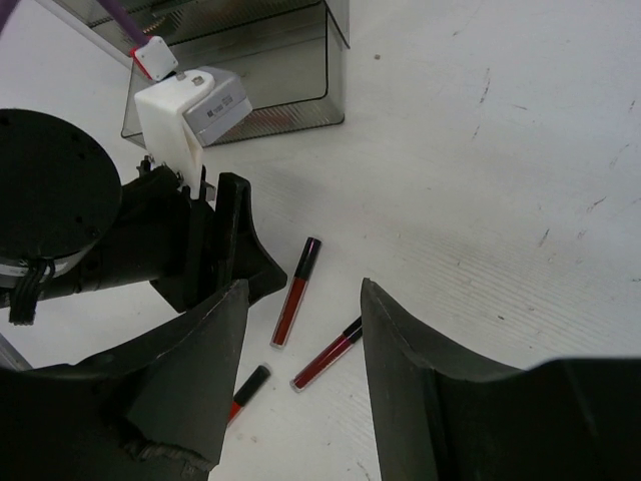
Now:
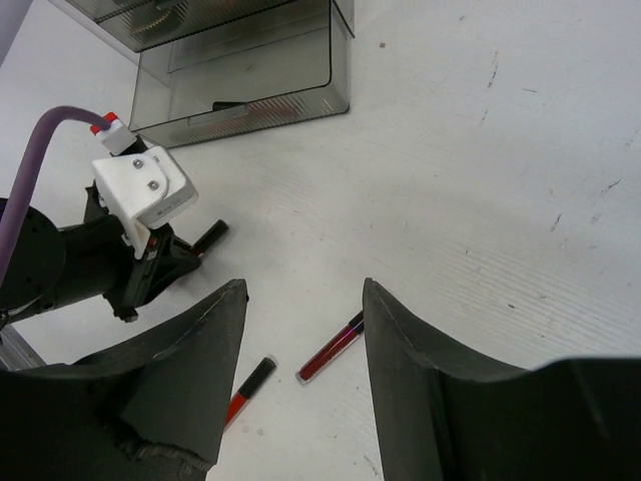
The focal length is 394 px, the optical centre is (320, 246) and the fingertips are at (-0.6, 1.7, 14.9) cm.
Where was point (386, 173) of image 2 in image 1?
[380, 185]
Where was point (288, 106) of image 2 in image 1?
[284, 115]
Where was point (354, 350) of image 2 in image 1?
[348, 359]
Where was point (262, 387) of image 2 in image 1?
[257, 395]
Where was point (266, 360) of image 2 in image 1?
[261, 368]
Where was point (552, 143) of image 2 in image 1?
[541, 160]
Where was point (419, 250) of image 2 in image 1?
[412, 261]
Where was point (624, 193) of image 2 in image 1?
[609, 211]
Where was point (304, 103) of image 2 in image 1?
[300, 112]
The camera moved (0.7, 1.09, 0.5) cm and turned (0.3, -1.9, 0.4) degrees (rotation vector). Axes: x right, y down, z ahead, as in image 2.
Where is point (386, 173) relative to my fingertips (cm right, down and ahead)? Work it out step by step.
Match in image 1: (380, 185)
Lens distortion: small
With the camera's turn undone = (380, 185) rotated by (-0.3, 1.9, -0.4) degrees = (393, 186)
Parallax in y = 186 - 173 = 13 px
Pixels from centre = 186 - 246 = -60 px
Depth = (focal length * move down - pixels from centre * move ahead) / parallax = (394 * 1.09 - (-60) * 0.5) / 13 = (429.46 - (-30)) / 13 = 459.46 / 13 = 35.3 cm
Right of the camera = (x - centre x) * depth / focal length = (386 - 320) * 35.3 / 394 = 5.9 cm
Down from the camera = (y - centre y) * depth / focal length = (173 - 246) * 35.3 / 394 = -6.5 cm
Offset = (right, down, depth) - fingertips = (5.9, -6.5, 35.3) - (-0.6, 1.7, 14.9) = (6.5, -8.2, 20.4) cm
Between the fingers? no
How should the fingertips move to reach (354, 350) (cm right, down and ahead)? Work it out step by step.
Match in image 1: (348, 359)
Lens distortion: small, but the parallax is too slight for a reliable depth
Depth by eye: about 32.6 cm
Right of the camera = (x - centre x) * depth / focal length = (354 - 320) * 32.6 / 394 = 2.8 cm
Down from the camera = (y - centre y) * depth / focal length = (350 - 246) * 32.6 / 394 = 8.6 cm
Offset = (right, down, depth) - fingertips = (2.8, 8.6, 32.6) - (-0.6, 1.7, 14.9) = (3.4, 6.9, 17.7) cm
Between the fingers? no
